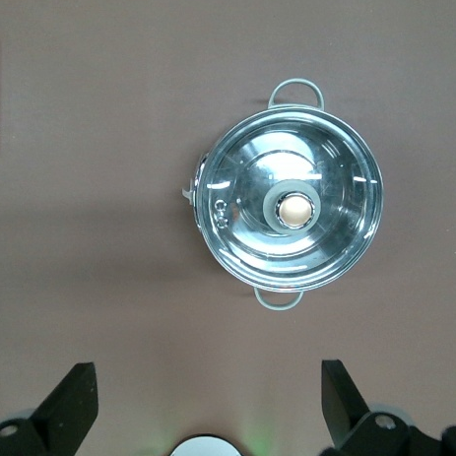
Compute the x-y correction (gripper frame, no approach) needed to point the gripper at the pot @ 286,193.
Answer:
Right by 74 mm, then up by 68 mm
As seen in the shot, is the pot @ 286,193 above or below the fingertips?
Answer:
Above
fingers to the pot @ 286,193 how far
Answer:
Approx. 315 mm
